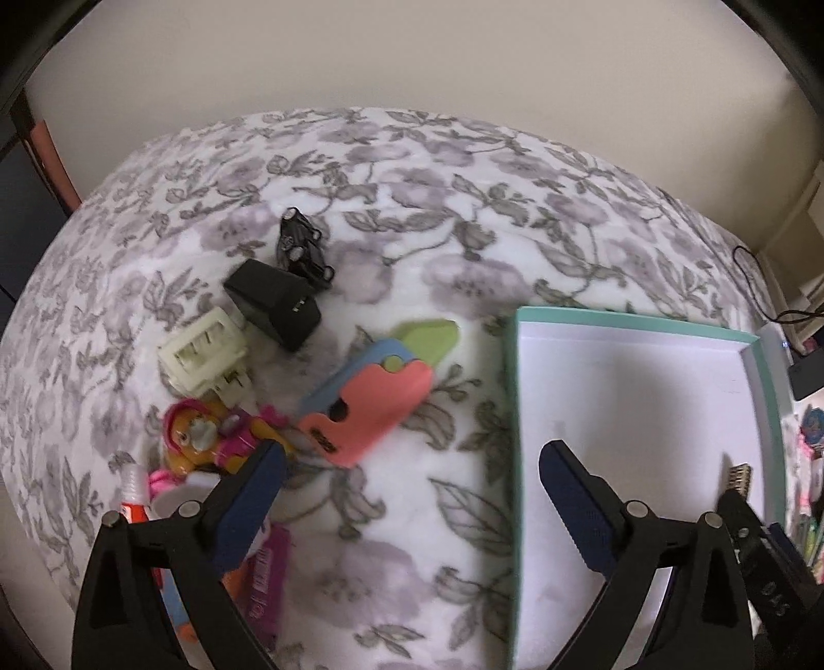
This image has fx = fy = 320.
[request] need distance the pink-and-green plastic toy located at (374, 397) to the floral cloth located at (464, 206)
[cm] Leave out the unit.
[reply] 17.4
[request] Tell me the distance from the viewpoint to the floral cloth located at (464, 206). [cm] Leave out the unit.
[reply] 23.5
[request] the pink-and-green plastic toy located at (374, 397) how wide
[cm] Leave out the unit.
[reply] 4.1
